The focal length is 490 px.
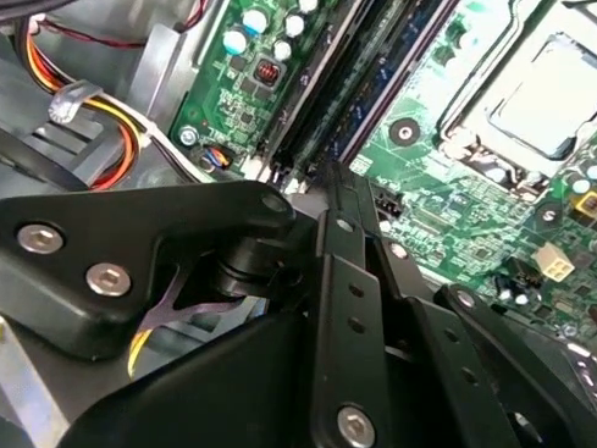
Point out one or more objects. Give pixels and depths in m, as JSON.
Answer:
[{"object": "CPU socket", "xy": [549, 86], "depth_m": 0.173}]

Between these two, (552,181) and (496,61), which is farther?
(552,181)

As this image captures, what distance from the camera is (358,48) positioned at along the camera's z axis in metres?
0.168

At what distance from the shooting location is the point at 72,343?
71 mm

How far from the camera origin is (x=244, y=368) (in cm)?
7.5

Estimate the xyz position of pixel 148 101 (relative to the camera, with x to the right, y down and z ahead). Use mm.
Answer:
(-59, -48, 191)

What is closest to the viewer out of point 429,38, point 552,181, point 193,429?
point 193,429

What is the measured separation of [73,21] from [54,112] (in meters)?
0.054

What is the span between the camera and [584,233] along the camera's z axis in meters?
0.211

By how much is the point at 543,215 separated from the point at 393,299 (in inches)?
5.12

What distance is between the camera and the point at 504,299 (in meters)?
0.229

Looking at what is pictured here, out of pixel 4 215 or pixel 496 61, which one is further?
pixel 496 61

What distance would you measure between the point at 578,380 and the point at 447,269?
0.089 meters

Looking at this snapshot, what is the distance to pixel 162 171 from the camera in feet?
0.698

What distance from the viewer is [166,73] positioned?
0.186 m

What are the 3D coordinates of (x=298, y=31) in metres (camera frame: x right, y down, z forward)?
(0.000, -0.064, 0.160)

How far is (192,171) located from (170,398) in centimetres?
13.8

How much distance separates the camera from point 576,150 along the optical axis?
18.5 centimetres
